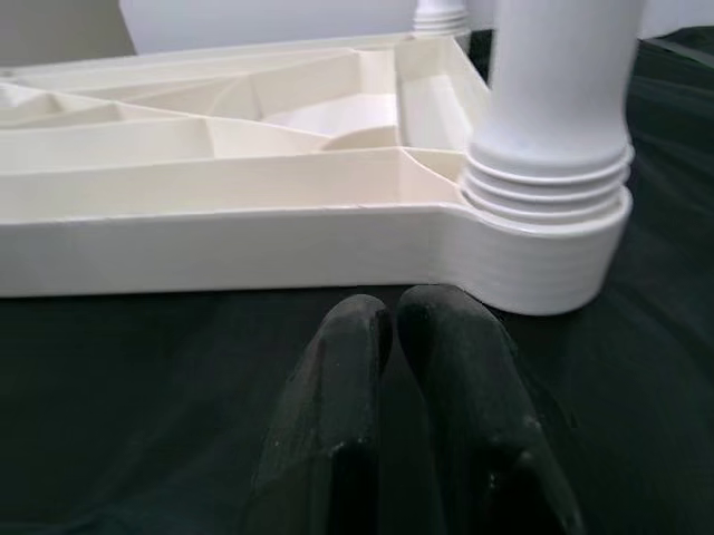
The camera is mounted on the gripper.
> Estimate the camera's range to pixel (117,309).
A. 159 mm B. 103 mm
A
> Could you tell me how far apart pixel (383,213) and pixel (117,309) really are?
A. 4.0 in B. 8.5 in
A
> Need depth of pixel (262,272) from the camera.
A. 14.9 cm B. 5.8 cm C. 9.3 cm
A
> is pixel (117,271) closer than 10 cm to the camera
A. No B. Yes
A
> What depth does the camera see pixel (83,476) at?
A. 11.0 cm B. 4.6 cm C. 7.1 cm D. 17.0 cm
A
